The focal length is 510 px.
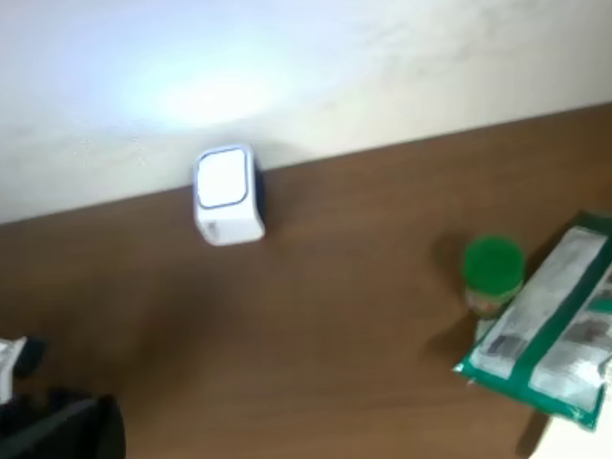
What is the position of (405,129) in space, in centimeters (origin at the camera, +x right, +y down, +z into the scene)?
(15.7, -15.5, 77.9)

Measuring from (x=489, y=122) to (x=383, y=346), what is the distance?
39.3cm

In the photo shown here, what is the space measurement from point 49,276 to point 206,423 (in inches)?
15.95

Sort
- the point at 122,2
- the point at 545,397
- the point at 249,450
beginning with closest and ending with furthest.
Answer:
the point at 545,397, the point at 249,450, the point at 122,2

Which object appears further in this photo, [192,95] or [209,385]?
[192,95]

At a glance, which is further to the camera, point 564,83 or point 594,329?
point 564,83

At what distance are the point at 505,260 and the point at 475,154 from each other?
0.839ft

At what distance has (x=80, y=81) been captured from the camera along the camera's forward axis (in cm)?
72.1

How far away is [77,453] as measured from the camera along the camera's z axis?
0.283 feet

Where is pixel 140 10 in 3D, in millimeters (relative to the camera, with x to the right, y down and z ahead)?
(-194, -261, 634)

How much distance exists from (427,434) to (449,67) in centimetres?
47.7

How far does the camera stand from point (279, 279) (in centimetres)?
71.3

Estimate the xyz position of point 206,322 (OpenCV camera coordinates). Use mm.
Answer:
(-134, 128, 706)

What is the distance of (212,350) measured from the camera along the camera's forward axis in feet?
2.23

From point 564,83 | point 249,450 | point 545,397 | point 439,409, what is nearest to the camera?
point 545,397

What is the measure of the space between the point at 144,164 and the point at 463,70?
1.690 ft

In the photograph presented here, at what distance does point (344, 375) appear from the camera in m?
0.60

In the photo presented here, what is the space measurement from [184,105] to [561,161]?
0.54m

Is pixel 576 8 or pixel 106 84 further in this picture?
pixel 106 84

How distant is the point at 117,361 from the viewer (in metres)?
0.71

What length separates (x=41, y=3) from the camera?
2.076ft

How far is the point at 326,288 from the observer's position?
0.68m

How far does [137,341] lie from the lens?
2.376 feet
